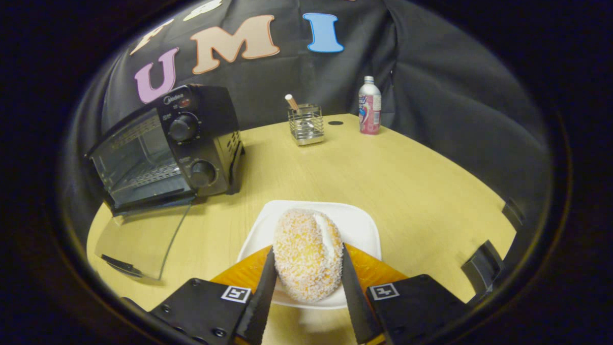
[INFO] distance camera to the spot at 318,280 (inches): 4
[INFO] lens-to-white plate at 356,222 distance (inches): 7
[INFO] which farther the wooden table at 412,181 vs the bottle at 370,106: bottle
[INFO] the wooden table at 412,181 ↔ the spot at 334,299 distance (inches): 10
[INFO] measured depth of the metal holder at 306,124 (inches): 15
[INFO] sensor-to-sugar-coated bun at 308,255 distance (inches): 4
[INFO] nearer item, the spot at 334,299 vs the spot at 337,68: spot at 334,299
